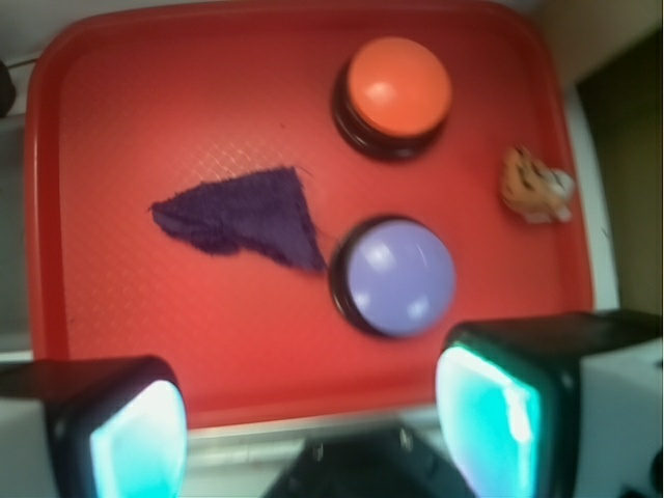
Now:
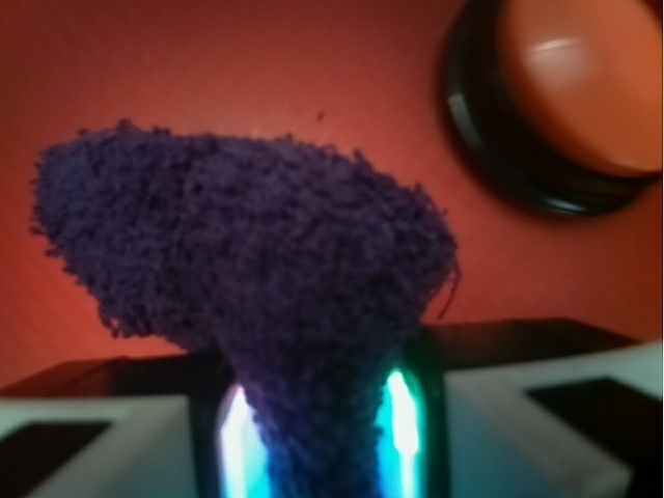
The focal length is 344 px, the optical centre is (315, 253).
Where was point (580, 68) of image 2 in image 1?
[381, 93]
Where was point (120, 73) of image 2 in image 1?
[185, 108]
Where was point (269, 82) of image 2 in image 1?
[255, 109]
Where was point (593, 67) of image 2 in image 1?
[387, 92]
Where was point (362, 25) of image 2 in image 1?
[295, 79]
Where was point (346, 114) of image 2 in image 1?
[291, 121]
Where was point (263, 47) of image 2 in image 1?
[251, 93]
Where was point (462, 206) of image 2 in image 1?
[347, 157]
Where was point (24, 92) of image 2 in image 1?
[134, 118]
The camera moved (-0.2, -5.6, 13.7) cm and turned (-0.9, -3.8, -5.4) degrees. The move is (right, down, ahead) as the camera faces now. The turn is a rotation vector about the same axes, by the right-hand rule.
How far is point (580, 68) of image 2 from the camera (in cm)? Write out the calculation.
Same point in image 1: (381, 93)
Lens distortion: too large to triangulate
Depth ~ 8.3 cm
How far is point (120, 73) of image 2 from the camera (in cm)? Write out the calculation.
Same point in image 1: (185, 108)
Lens distortion: too large to triangulate
Depth ~ 11.1 cm
